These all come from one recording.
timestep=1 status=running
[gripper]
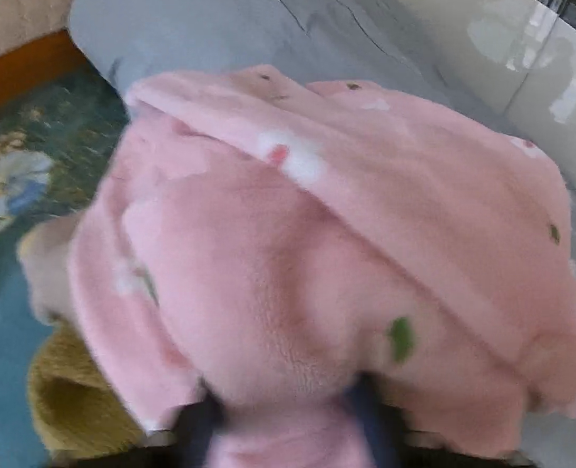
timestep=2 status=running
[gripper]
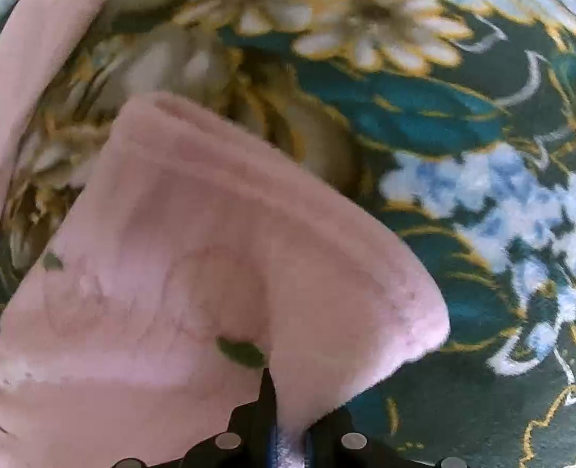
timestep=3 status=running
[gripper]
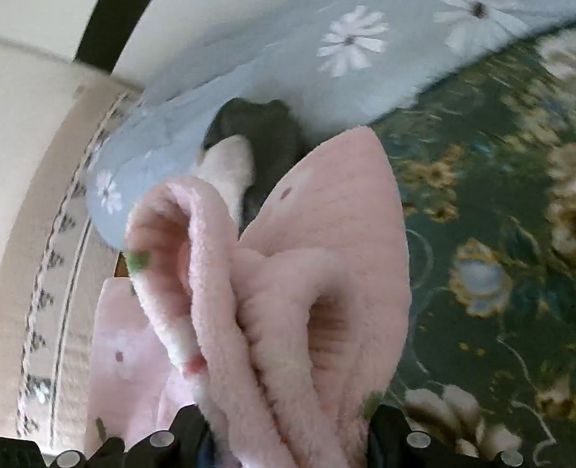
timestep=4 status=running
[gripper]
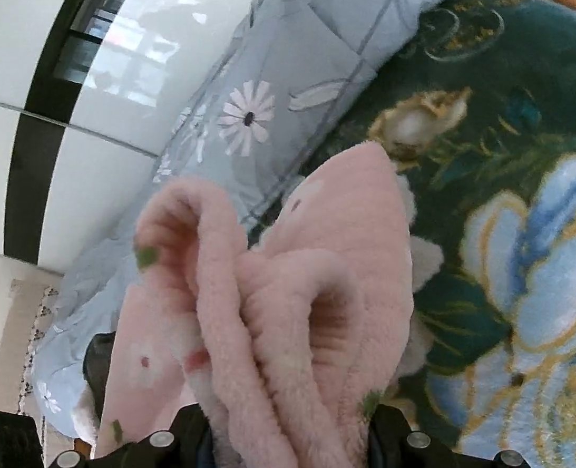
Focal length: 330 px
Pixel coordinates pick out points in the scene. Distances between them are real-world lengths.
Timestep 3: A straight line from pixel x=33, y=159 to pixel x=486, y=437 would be one hundred seventy-five centimetres long.
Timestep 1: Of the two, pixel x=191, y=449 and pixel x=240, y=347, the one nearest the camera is pixel x=191, y=449.
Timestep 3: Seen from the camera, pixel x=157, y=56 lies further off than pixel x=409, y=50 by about one hundred six centimetres.
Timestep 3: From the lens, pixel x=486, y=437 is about twenty-three centimetres away.
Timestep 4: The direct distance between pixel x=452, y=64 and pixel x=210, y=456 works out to thirty-five centimetres.
